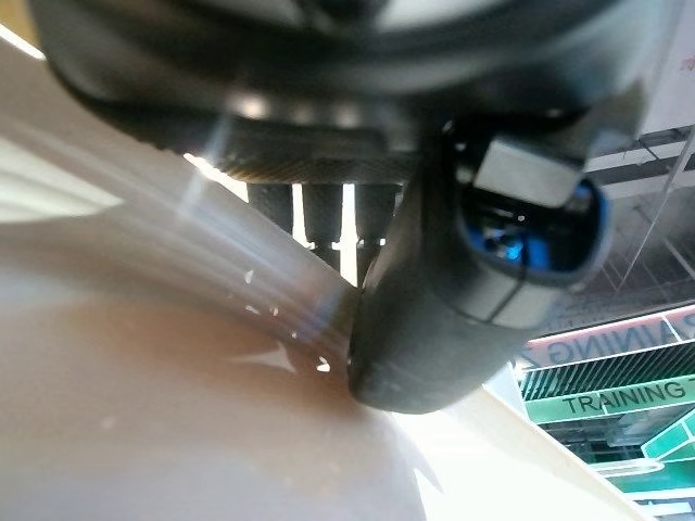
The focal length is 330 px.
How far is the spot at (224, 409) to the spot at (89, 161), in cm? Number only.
7.0

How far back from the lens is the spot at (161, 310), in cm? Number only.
9.6

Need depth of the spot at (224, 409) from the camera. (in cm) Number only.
9.3

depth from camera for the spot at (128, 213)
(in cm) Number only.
8.6

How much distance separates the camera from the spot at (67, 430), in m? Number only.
0.076

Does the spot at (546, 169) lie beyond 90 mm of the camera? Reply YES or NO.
NO

